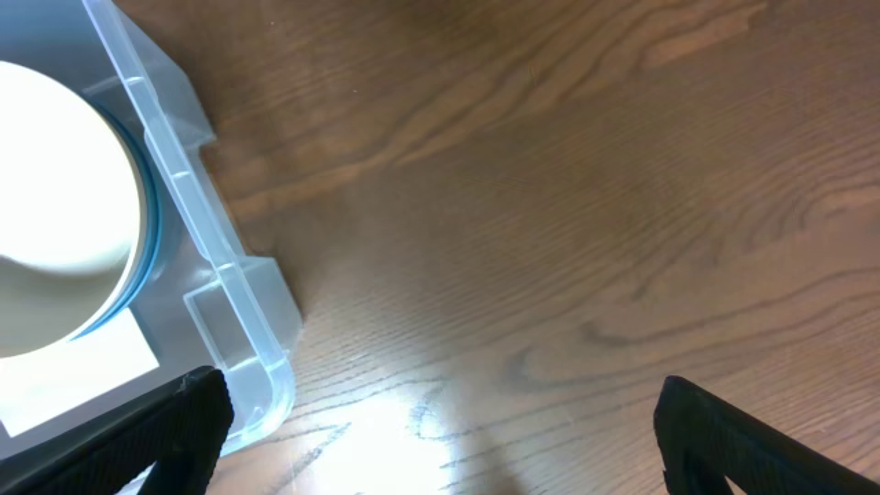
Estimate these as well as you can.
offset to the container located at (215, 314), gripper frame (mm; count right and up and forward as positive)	-173, -121, 219
